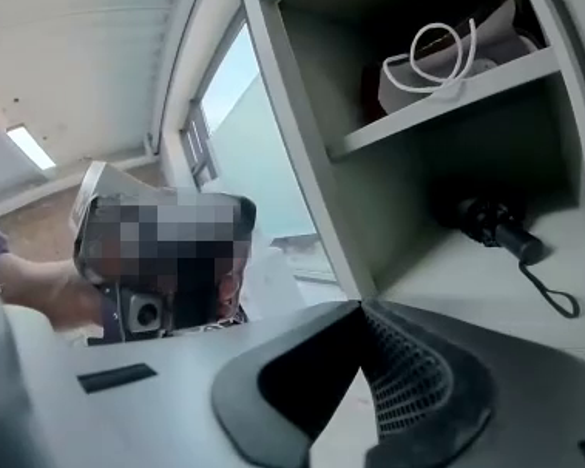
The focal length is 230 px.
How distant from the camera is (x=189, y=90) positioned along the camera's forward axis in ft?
7.578

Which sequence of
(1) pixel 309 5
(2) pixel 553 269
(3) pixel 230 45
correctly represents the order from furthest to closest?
(3) pixel 230 45
(1) pixel 309 5
(2) pixel 553 269

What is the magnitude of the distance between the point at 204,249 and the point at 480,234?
1.056 feet

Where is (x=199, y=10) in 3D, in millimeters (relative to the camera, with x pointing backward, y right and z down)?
(-1229, -792, -1507)

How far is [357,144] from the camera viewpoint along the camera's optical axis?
24.7cm

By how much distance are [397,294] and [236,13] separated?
7.030ft

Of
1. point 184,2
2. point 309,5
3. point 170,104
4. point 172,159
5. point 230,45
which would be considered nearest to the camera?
point 309,5

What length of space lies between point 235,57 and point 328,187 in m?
2.088

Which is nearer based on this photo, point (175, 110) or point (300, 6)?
point (300, 6)

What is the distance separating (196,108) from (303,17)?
2896mm

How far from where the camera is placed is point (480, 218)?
0.247 meters

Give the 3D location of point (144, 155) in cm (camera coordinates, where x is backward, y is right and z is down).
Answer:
(-352.9, -243.7, -112.8)

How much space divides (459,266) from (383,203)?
139 millimetres

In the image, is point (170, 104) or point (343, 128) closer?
point (343, 128)

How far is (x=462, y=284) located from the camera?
22.6 centimetres

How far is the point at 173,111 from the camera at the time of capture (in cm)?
267.4

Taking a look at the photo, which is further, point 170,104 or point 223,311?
point 170,104

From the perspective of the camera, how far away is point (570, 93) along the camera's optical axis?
5.2cm

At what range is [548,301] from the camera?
0.127 m

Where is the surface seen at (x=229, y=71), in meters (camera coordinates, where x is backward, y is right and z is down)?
(-1.836, -0.653, -1.403)

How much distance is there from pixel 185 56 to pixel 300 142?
7.472 feet

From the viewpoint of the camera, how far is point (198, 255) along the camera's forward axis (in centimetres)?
14.9

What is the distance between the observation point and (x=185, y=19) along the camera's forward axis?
4.487 feet
